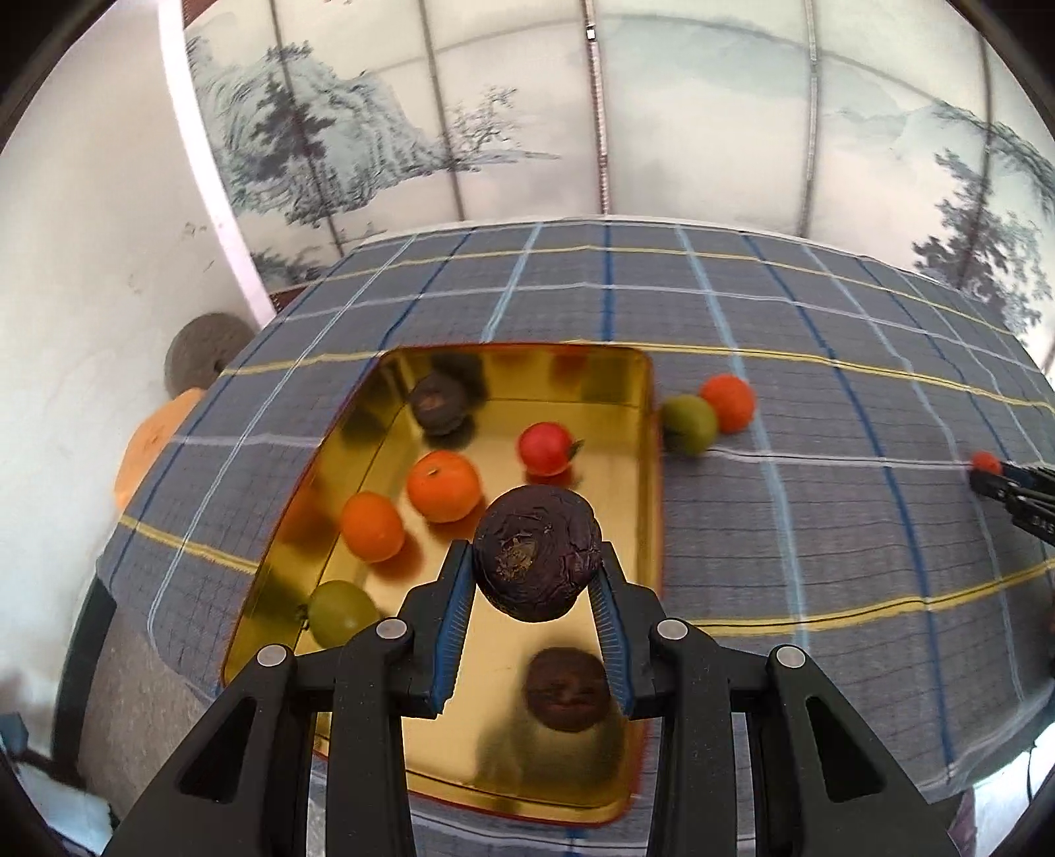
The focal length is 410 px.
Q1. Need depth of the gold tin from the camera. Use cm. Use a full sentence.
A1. Seen from the camera, the gold tin lies at a depth of 13.9 centimeters.

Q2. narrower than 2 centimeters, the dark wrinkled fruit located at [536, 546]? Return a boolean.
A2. False

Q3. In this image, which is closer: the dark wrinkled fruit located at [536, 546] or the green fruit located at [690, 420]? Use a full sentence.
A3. Of the dark wrinkled fruit located at [536, 546] and the green fruit located at [690, 420], nearest the camera position is the dark wrinkled fruit.

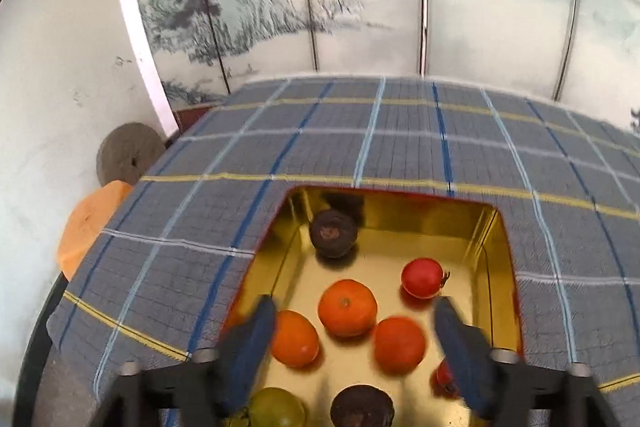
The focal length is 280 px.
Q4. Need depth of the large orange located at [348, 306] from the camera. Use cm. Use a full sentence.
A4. Seen from the camera, the large orange located at [348, 306] lies at a depth of 17.8 centimeters.

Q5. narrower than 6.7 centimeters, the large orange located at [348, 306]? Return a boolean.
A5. True

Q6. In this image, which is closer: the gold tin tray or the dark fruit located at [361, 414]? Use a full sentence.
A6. Of the gold tin tray and the dark fruit located at [361, 414], nearest the camera position is the dark fruit.

